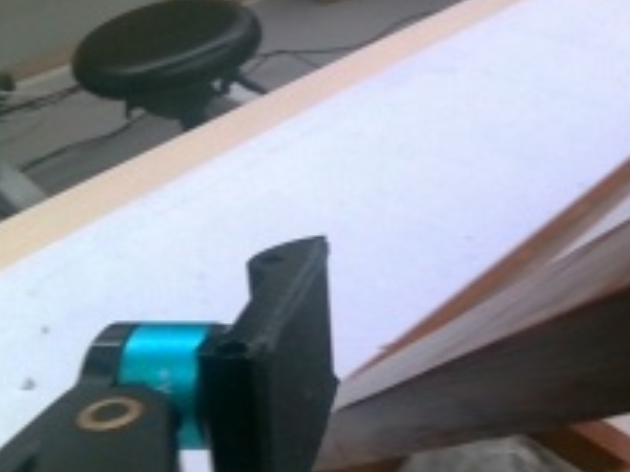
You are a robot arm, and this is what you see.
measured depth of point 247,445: 8.3 centimeters
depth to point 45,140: 201.4 centimeters
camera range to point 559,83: 41.9 centimeters
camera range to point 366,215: 34.8 centimeters
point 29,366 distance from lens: 31.0 centimeters
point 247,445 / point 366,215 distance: 27.0 centimeters
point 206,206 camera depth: 38.6 centimeters
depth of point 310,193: 37.5 centimeters
